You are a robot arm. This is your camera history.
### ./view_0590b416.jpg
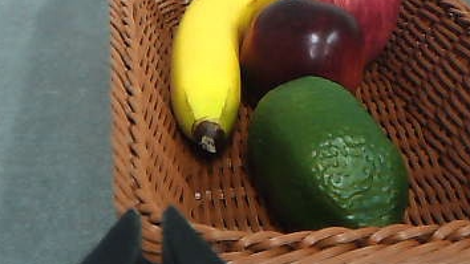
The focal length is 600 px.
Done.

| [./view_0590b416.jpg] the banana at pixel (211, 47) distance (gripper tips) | 20.1 cm |
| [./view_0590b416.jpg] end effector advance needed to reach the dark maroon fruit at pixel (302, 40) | 18.0 cm |
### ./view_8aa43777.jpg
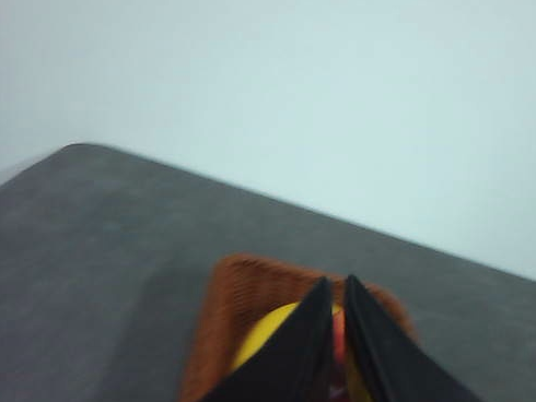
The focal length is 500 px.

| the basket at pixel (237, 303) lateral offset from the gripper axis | left by 9.8 cm |
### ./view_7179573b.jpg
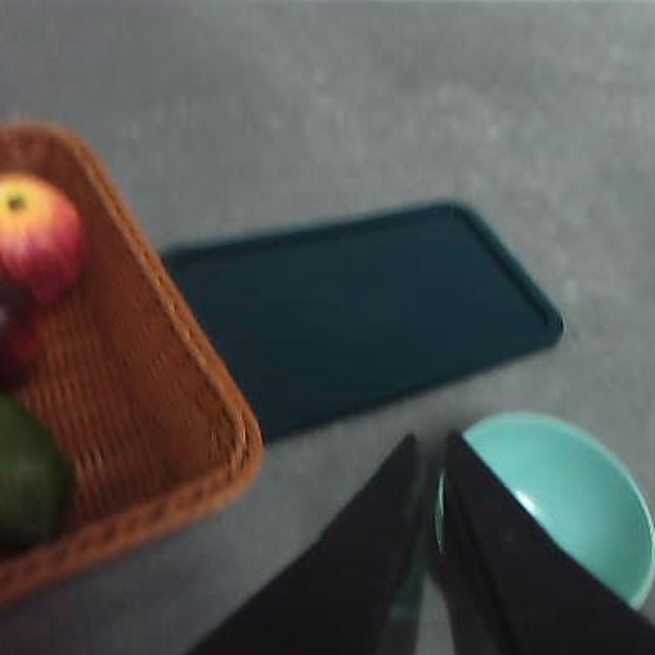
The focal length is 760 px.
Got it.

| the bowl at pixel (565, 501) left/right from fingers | right by 7.6 cm |
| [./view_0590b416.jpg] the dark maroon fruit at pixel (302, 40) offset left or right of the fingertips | right by 7.3 cm |
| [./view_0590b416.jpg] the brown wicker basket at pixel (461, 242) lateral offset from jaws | right by 9.7 cm |
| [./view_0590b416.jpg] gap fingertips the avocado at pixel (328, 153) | 12.9 cm |
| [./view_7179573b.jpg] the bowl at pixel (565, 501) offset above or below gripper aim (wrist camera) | down by 21.2 cm |
